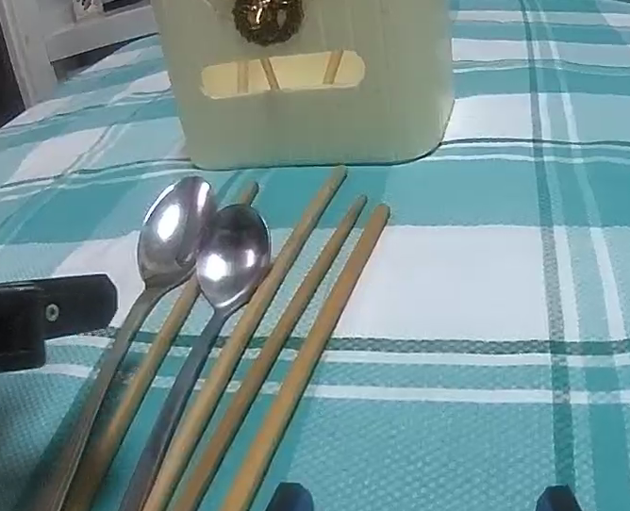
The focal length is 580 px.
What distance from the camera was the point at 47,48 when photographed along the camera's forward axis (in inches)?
35.80

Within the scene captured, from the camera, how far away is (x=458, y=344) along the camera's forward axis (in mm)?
190

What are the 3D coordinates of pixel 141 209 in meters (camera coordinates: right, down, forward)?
(-0.101, -0.028, 0.329)

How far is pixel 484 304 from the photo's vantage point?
205mm

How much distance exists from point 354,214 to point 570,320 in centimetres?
11.6

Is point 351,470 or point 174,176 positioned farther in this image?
point 174,176

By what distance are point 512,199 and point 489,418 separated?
0.134 metres

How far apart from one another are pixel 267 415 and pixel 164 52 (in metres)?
0.233

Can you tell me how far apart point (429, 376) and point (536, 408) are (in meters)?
0.036

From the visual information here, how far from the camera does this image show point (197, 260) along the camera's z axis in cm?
24.1

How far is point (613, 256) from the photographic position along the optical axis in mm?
213

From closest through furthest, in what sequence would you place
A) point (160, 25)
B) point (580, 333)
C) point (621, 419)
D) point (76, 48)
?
point (621, 419), point (580, 333), point (160, 25), point (76, 48)

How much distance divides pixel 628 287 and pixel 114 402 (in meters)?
0.196

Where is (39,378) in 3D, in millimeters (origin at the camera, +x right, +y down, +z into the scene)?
(-116, 46, 218)

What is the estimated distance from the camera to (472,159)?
11.99 inches

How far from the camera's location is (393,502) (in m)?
0.143

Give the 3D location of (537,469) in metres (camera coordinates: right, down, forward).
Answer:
(0.060, 0.058, 0.142)

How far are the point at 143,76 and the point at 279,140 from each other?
1.260 feet

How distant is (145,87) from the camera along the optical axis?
23.05 inches

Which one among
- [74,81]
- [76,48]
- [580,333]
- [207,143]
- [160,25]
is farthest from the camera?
[76,48]

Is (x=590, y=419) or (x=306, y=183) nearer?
(x=590, y=419)

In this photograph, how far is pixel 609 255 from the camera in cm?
21.5

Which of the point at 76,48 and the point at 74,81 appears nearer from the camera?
the point at 74,81
